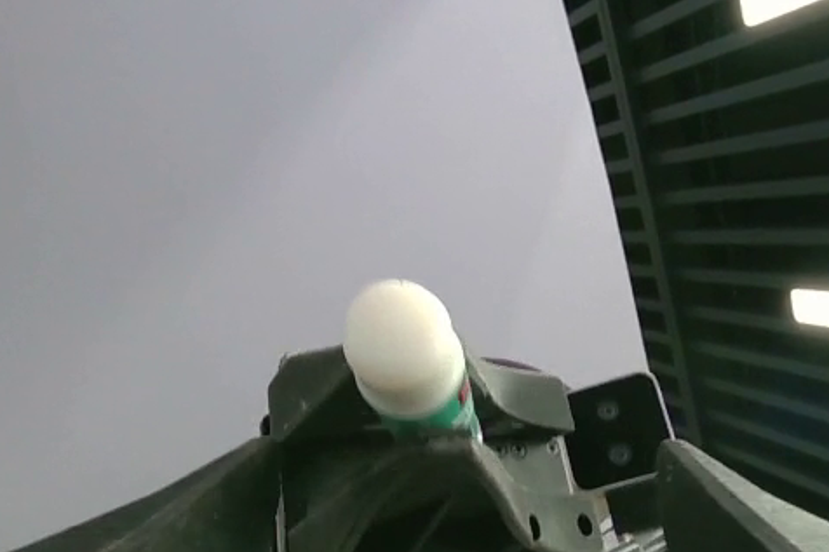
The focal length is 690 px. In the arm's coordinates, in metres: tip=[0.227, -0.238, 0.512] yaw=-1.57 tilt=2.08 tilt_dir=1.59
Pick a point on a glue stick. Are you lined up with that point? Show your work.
Glue stick: pixel (406, 357)
Where the gripper would land if lowered vertically: (426, 472)
Gap right in the picture ≈ 0.005 m, after correcting for the viewing angle (in raw pixels, the point is left of the landing spot)
Gap up in the picture ≈ -0.043 m, after correcting for the viewing angle (in raw pixels, the point is above the landing spot)
Picture right, in the arm's axes = (cos(yaw), sin(yaw)) = (cos(-1.57), sin(-1.57)) = (0.001, -1.000)
Picture up, in the arm's axes = (-sin(yaw), cos(yaw)) = (1.000, 0.001)
Move = gap right × picture right + gap up × picture up = 0.005 × (0.001, -1.000) + (-0.043) × (1.000, 0.001) = (-0.043, -0.005) m
Goal = tip + move = (0.227, -0.238) + (-0.043, -0.005) = (0.184, -0.243) m
Length of the move = √((-0.043)² + (-0.005)²) = 0.043 m
Lined up (within 0.02 m)? 0.043 ≥ 0.02, so no
